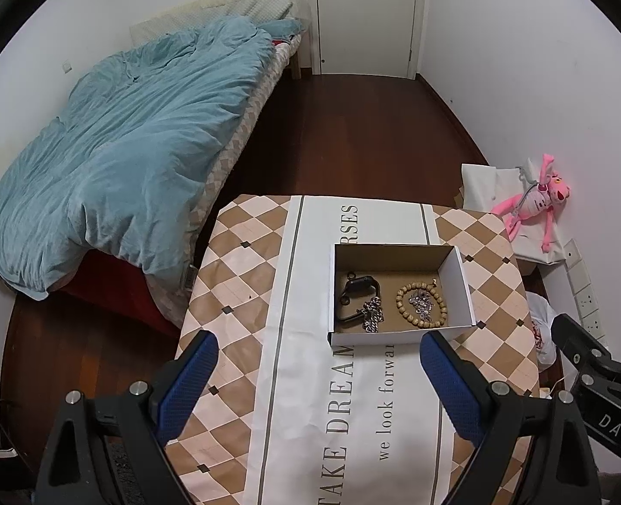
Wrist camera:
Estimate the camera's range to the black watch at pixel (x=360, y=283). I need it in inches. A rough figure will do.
Close to 14 in.

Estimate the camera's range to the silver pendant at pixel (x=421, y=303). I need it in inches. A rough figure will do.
Close to 14 in.

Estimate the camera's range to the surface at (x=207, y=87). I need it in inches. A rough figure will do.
Close to 24 in.

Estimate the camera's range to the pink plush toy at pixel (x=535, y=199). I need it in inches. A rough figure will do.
Close to 26 in.

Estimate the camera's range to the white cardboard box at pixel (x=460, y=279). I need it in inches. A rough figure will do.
Close to 12 in.

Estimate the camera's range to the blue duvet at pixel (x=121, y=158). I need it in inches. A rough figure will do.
Close to 14 in.

